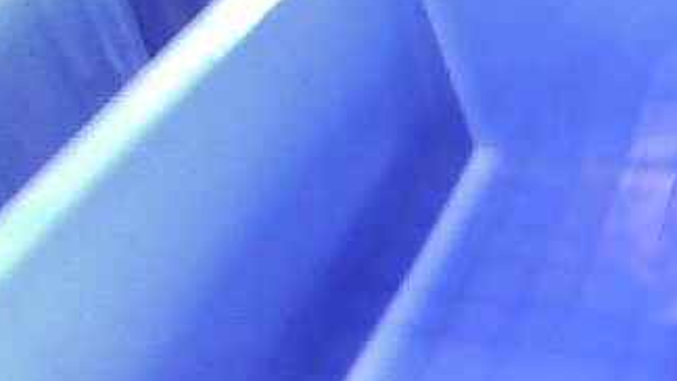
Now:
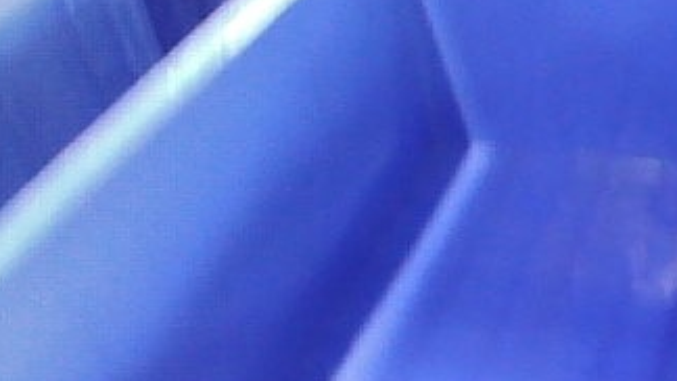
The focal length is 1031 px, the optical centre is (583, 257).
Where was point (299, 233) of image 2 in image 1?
[289, 253]
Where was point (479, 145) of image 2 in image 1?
[482, 154]
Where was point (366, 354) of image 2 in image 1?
out of view
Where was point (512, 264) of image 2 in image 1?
[517, 281]
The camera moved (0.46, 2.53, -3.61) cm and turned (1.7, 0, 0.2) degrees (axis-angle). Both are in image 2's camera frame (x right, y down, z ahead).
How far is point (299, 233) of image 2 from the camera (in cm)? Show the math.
In image 1: (289, 253)
Lens distortion: small
Corrected for the turn = (289, 253) rotated by (-1.7, 0, -0.2) degrees = (289, 285)
Shift in y = 285 - 233 = 52 px
Pixels from centre = 285 - 257 = 28 px
Depth = (focal length · move down - pixels from centre · move ahead) / shift = (1031 · 2.53 - 28 · (-3.61)) / 52 = (2608.43 - (-101.08)) / 52 = 2709.51 / 52 = 52.1 cm
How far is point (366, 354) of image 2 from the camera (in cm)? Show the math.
In image 1: out of view, so can't triangulate
Estimated depth ≈ 53.5 cm
